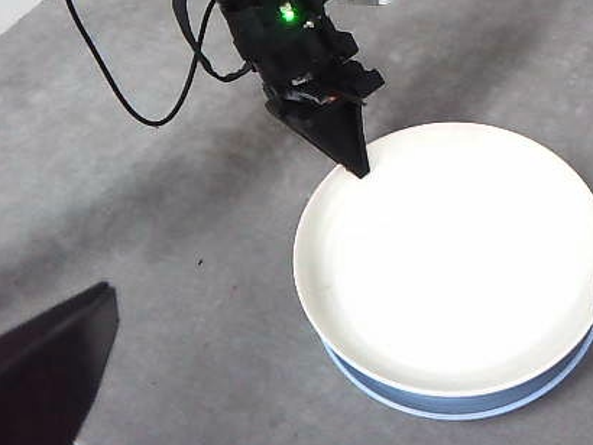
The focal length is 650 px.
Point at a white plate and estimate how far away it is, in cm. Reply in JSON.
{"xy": [451, 266], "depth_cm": 44.4}
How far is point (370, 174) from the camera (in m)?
0.481
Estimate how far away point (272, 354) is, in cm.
46.5
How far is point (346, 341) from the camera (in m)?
0.418
